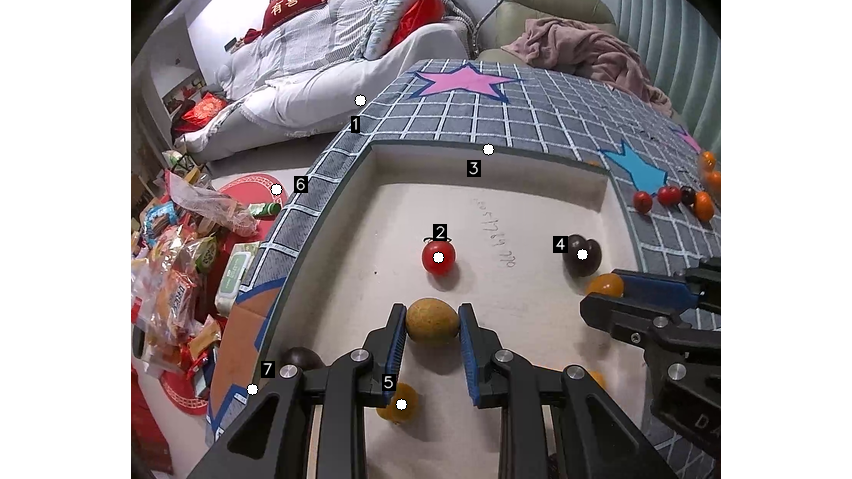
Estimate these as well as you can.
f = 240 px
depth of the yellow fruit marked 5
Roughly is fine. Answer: 9 cm.
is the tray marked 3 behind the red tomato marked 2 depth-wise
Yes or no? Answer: Yes.
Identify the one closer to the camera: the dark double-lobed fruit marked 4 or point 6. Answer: The dark double-lobed fruit marked 4.
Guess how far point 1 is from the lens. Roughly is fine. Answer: 87 cm.
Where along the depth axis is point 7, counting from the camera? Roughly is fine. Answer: 8 cm.
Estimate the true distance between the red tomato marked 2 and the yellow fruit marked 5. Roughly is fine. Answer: 8 cm.
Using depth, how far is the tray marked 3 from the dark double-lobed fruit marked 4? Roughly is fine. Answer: 10 cm.
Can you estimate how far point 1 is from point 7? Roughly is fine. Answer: 106 cm.
